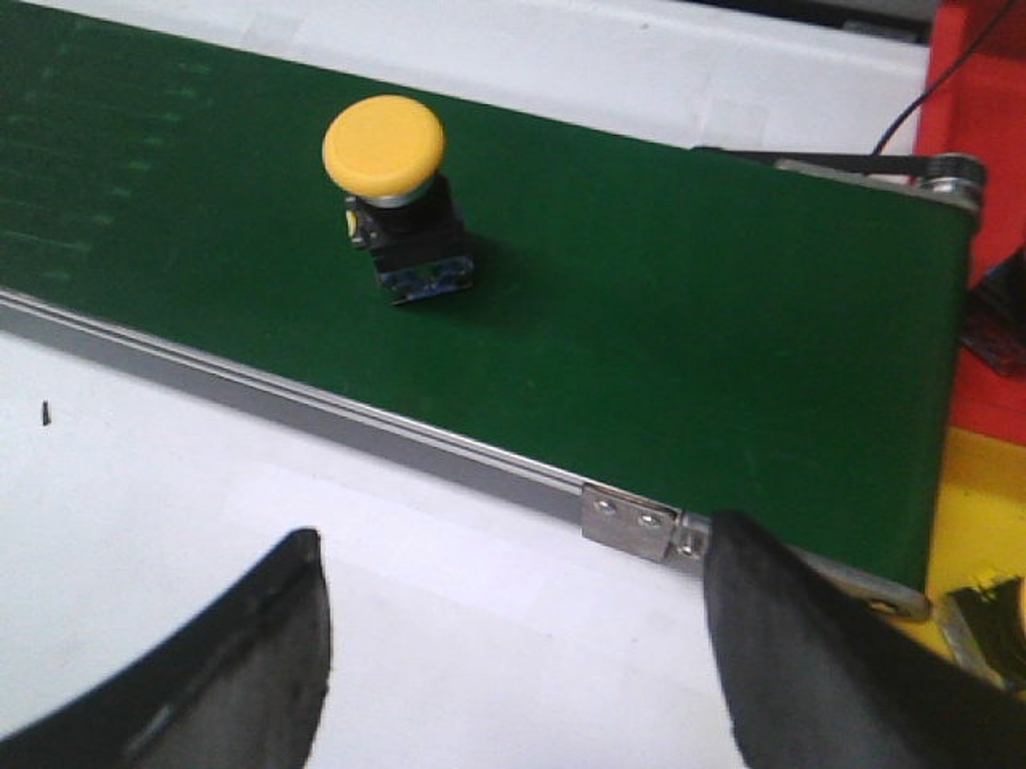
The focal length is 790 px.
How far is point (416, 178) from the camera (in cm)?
23.2
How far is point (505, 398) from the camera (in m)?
0.29
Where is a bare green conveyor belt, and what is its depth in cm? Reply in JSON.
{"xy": [702, 332], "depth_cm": 29.1}
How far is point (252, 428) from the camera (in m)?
0.37
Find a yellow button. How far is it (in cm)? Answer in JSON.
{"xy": [387, 143], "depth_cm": 23.4}
